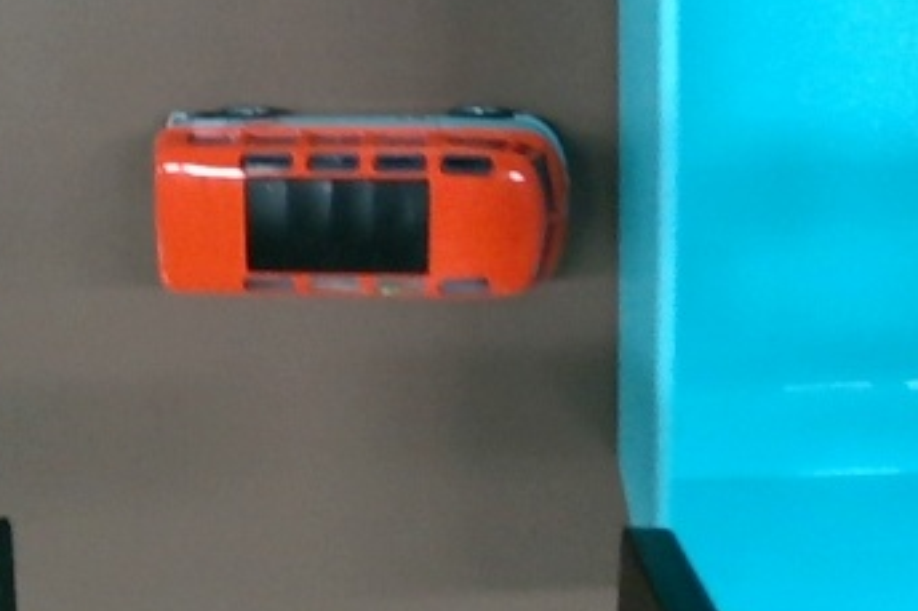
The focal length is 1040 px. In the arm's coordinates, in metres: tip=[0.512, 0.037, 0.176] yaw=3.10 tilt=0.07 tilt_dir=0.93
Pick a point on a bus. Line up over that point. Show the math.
Bus: at (361, 209)
Where the gripper would land: (376, 262)
Error right in the image ≈ -0.001 m
Error up in the image ≈ 0.029 m
Image right, in the arm's axes = (cos(yaw), sin(yaw)) = (cos(3.10), sin(3.10)) = (-0.999, 0.042)
Image up, in the arm's axes = (-sin(yaw), cos(yaw)) = (-0.042, -0.999)
Move = error right × image right + error up × image up = -0.001 × (-0.999, 0.042) + 0.029 × (-0.042, -0.999) = (0.000, -0.029) m
Target = tip + move = (0.512, 0.037) + (0.000, -0.029) = (0.512, 0.008) m
Distance to move = √(0.000² + (-0.029)²) = 0.029 m
Lined up before the move (within 0.02 m)? 0.029 ≥ 0.02, so no
